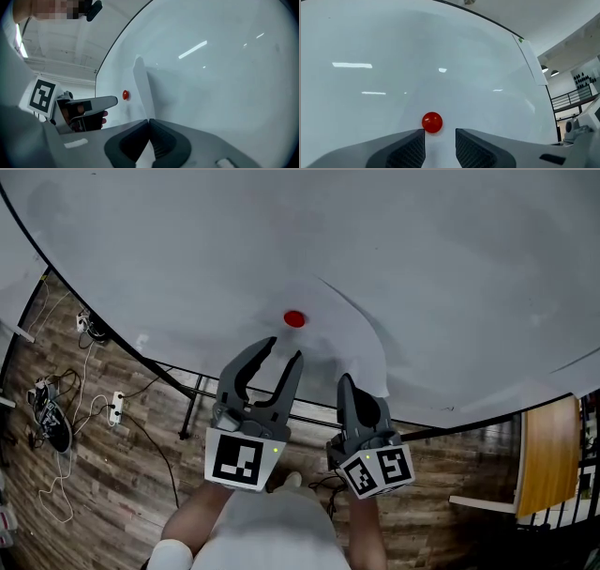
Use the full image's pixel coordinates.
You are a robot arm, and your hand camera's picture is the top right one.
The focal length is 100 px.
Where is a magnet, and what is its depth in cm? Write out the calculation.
Pixel: (431, 121)
Endpoints: (432, 111), (432, 133)
Size in the image = 133 − 111 = 22 px
Physical size ≈ 3.2 cm
Distance from the camera = focal length × physical size / size in the image = 100 × 3.2 / 22 = 14.5 cm
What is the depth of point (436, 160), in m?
0.126
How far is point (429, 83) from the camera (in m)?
0.169
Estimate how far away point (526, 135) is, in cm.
22.1
